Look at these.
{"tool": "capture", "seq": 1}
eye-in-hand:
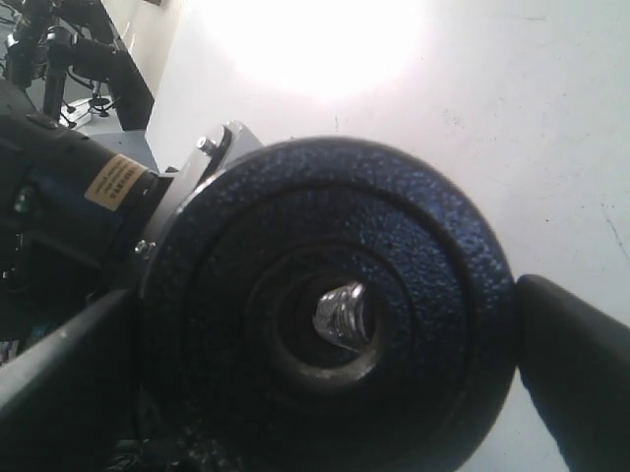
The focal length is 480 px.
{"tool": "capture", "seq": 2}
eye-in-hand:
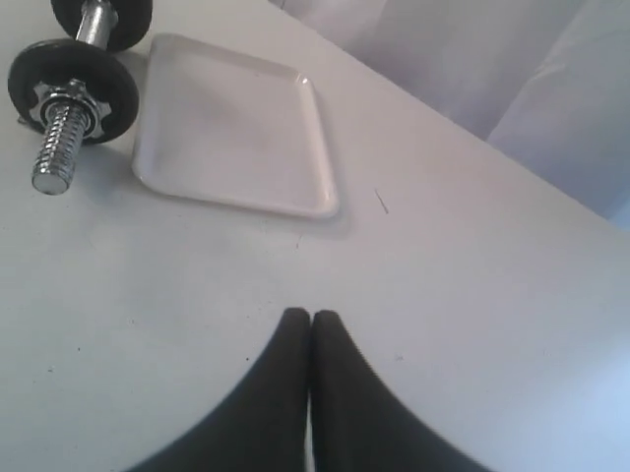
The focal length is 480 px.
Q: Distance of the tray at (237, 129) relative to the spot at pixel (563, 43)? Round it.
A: Approximately 47 centimeters.
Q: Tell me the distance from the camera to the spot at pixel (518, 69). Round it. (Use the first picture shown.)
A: Approximately 34 centimeters.
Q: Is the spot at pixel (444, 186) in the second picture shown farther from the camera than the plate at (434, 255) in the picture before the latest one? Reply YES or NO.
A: YES.
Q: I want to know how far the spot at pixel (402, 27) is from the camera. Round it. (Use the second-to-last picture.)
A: Approximately 44 centimeters.
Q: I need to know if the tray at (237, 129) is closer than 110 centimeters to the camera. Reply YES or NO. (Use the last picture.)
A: YES.
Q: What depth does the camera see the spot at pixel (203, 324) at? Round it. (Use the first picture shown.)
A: Approximately 10 centimeters.
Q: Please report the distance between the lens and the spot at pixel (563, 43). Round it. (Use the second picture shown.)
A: Approximately 67 centimeters.
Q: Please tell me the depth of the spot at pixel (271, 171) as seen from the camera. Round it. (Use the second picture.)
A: Approximately 50 centimeters.
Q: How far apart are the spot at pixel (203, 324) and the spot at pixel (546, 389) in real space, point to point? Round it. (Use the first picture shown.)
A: Approximately 7 centimeters.
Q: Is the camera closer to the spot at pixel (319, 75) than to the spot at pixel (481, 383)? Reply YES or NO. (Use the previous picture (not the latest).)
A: NO.
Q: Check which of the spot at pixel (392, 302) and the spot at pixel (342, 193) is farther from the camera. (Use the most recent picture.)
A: The spot at pixel (342, 193).
